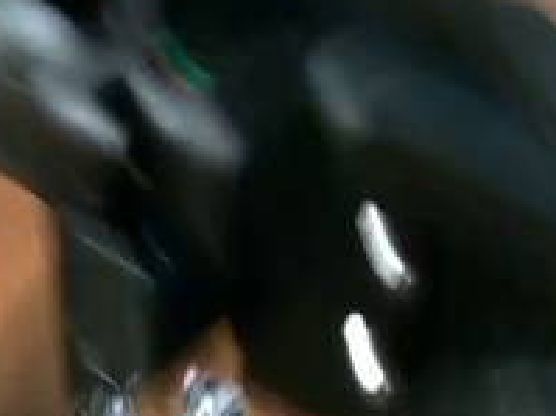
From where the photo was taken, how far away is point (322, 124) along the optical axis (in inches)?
4.76

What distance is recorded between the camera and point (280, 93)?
12.2cm

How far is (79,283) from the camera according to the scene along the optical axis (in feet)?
0.42

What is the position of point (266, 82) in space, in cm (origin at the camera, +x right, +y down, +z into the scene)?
(-0.2, -1.7, 12.4)

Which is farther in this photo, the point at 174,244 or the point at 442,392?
the point at 442,392

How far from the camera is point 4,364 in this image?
0.63 meters

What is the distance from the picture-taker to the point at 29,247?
0.73 metres

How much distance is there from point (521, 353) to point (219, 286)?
43 millimetres

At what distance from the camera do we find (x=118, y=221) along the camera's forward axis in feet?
0.40

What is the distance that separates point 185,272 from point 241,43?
0.03m

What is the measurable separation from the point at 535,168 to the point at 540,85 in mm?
21

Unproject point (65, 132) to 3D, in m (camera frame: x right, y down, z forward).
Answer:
(-0.029, -0.010, 0.122)

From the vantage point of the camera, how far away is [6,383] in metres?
0.62

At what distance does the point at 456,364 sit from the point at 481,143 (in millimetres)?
37

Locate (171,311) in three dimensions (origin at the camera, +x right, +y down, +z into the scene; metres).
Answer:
(-0.015, 0.014, 0.128)

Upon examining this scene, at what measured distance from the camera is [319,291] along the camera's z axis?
13.6cm

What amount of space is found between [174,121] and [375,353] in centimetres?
4.8

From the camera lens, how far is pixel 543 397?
0.14 m
